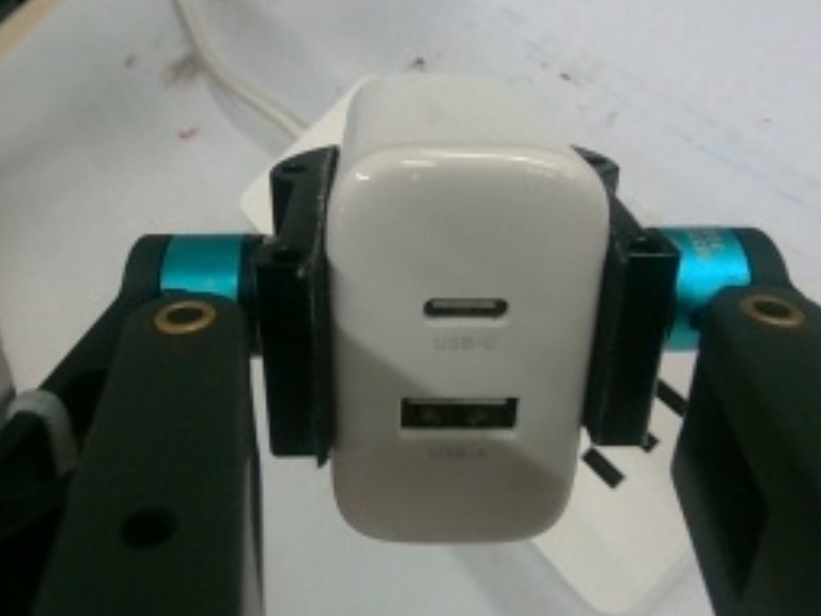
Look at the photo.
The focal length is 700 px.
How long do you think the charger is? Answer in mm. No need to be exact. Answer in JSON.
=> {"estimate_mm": 66}
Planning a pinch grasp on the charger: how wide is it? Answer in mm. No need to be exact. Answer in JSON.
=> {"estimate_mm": 33}
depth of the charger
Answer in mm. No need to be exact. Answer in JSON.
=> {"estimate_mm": 82}
